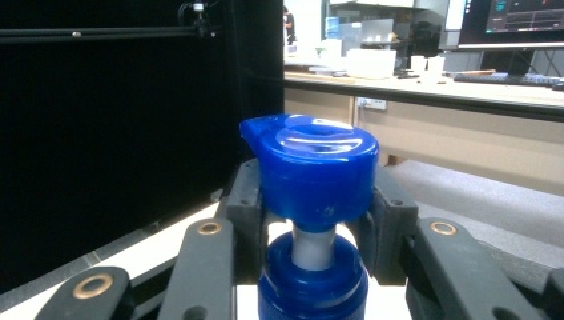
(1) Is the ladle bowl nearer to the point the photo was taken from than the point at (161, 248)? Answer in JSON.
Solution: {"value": null}
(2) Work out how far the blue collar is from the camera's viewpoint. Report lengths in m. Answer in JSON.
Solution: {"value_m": 0.085}
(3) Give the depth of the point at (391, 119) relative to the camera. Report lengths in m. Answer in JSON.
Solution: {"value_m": 1.512}
